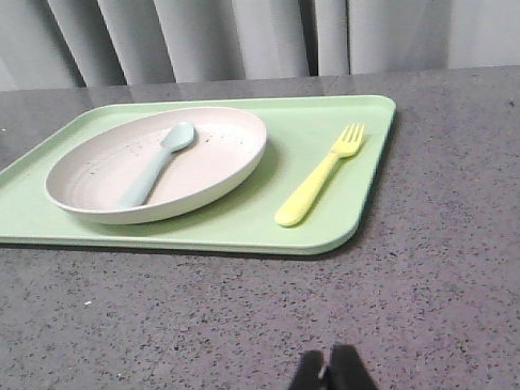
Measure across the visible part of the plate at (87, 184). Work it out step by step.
Physical size ≈ 18.8 cm
Edges: (48, 197), (266, 137)
Size in pixels = √((266 − 48)² + (197 − 137)²) = 226 px
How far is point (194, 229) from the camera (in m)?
0.416
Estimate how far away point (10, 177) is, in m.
0.528
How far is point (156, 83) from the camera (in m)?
0.775
